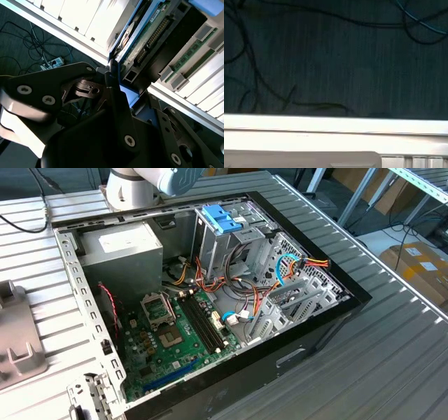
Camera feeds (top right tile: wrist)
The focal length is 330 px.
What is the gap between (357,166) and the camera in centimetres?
28.9

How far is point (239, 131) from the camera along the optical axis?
0.322 m

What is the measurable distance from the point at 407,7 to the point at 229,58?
65.6cm

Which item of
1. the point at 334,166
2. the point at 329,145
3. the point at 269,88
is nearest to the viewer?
the point at 334,166

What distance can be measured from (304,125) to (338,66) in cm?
86.2

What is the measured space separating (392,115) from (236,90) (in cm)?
54.8

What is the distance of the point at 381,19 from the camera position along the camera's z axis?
121.0 cm

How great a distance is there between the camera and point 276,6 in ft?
3.981

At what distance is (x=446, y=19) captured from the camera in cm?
121.4

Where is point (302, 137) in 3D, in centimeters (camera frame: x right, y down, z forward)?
(-3.2, 5.2, 32.1)

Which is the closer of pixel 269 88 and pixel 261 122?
pixel 261 122

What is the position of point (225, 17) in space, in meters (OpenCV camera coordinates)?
(-0.386, -0.228, 1.208)

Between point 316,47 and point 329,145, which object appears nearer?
point 329,145

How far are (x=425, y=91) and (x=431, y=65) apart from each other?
9.7 cm

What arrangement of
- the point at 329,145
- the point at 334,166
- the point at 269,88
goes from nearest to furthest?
the point at 334,166 < the point at 329,145 < the point at 269,88

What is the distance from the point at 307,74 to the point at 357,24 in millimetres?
251

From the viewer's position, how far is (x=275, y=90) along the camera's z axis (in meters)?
1.160

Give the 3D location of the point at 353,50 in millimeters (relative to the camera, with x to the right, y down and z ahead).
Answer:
(63, -115, 1189)

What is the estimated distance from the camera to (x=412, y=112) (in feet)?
3.783

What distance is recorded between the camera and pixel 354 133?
323mm

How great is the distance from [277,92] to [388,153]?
877mm

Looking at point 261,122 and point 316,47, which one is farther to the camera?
point 316,47

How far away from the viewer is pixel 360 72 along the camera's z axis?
1.176 m
